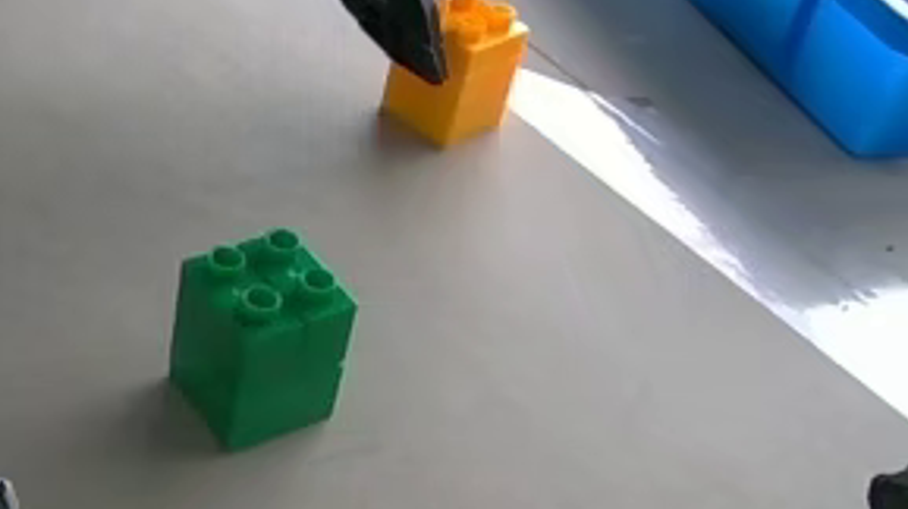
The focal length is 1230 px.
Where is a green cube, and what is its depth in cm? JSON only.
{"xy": [265, 315], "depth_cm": 26.8}
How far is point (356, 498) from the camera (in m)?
0.283
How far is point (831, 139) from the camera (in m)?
0.433
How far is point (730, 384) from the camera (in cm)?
33.1
